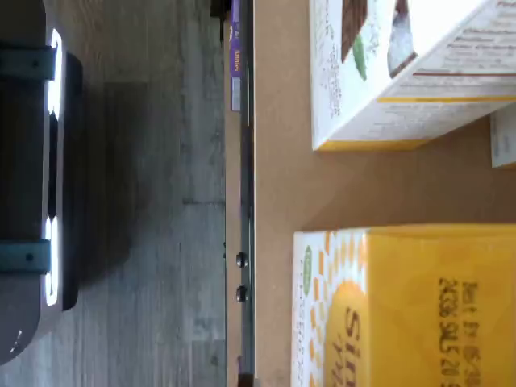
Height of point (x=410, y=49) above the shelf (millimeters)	126
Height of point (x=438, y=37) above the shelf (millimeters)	140
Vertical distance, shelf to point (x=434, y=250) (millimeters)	135
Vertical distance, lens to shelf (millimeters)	240
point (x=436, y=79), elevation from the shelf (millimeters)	114
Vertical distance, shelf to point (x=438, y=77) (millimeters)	116
